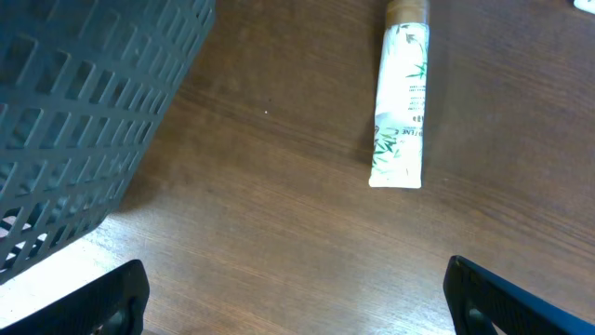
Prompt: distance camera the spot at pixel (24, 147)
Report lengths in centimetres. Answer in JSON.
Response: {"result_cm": 18.0}

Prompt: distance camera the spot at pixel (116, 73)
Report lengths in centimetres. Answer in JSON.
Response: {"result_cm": 22.8}

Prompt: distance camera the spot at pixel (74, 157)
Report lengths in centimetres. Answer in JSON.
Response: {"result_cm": 23.5}

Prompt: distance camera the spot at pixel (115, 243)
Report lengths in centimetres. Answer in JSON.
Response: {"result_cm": 38.5}

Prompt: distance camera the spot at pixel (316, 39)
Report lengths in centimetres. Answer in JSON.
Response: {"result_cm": 37.1}

